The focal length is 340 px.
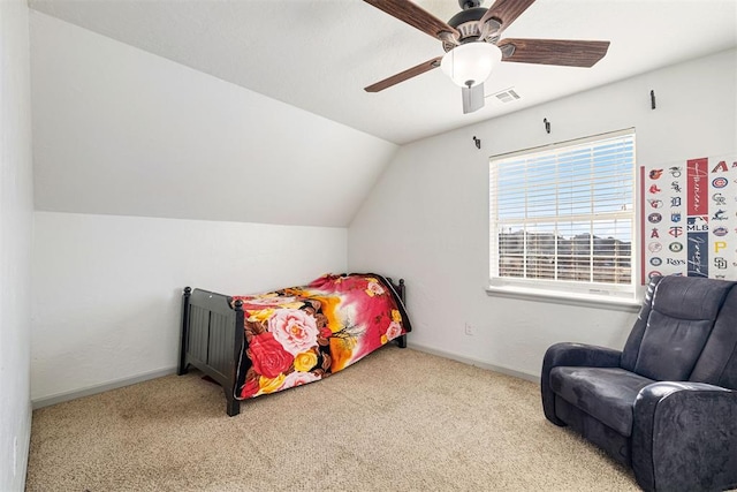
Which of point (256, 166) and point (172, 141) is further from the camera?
point (256, 166)

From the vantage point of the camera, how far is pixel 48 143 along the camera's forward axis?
219 centimetres

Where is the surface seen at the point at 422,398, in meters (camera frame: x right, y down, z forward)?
(0.41, 1.17, 2.58)

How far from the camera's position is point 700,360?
5.99ft

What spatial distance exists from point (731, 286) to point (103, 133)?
13.0 ft

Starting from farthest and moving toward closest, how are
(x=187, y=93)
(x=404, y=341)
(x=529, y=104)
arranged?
(x=404, y=341) → (x=529, y=104) → (x=187, y=93)

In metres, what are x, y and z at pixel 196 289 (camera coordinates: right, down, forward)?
(-1.52, 0.39, 2.96)

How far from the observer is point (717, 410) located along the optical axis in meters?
1.55

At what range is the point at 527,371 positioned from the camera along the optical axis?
9.47 ft

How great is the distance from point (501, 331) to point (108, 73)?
348cm

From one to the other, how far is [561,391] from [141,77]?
323cm

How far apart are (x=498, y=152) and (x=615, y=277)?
4.61 feet

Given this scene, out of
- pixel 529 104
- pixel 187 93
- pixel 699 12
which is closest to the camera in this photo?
pixel 699 12

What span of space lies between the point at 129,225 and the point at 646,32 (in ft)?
12.6

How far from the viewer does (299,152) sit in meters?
3.22

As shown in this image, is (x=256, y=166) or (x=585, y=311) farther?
(x=256, y=166)

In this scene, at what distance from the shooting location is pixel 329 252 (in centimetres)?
440

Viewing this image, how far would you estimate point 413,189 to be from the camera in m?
3.77

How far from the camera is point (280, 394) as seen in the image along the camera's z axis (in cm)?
262

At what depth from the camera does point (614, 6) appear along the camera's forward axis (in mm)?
1660

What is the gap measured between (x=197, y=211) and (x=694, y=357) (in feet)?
12.4

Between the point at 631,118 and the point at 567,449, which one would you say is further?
the point at 631,118

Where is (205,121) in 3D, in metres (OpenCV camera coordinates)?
(-1.23, -0.94, 2.54)
